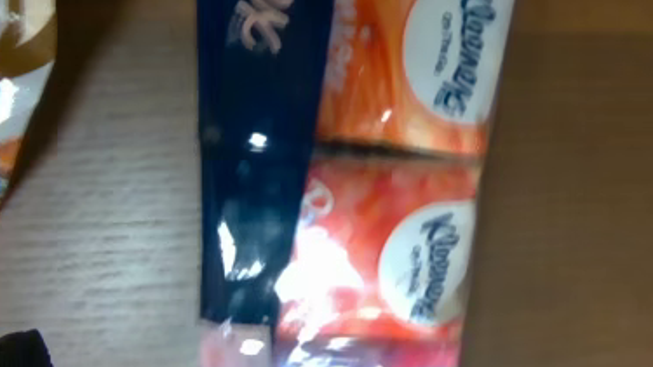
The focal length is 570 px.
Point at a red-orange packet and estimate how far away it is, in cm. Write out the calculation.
Position in the image: (375, 282)
Edges: (296, 248), (468, 255)
Apparent size = sqrt((468 - 296)^2 + (255 - 248)^2) = 172 px
Actual size: about 4.3 cm
Distance from the camera = focal length * actual size / apparent size = 570 * 4.3 / 172 = 14.2 cm
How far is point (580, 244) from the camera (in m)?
0.206
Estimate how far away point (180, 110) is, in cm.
18.4
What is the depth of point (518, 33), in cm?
18.2
